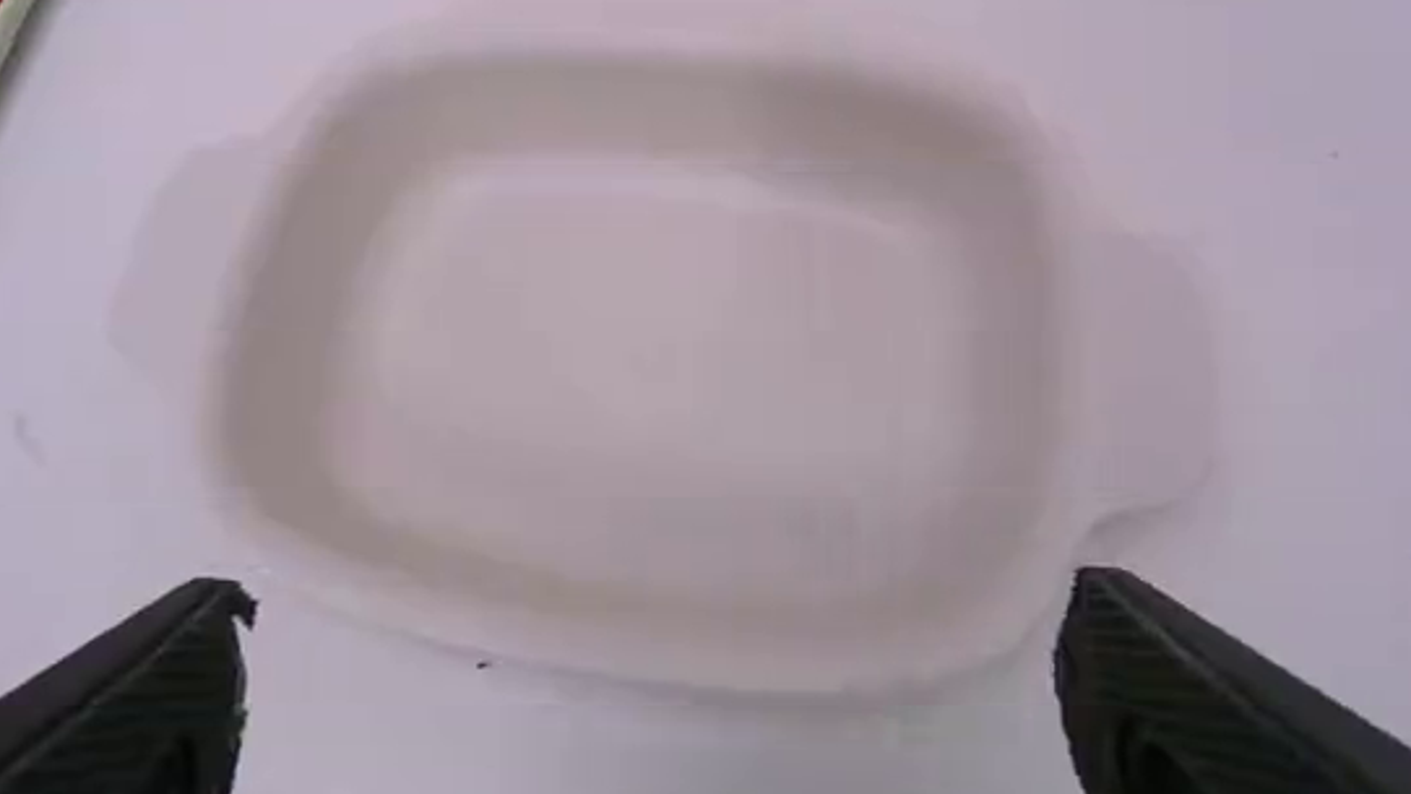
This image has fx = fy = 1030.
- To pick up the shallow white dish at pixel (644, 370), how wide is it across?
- About 182 mm across.
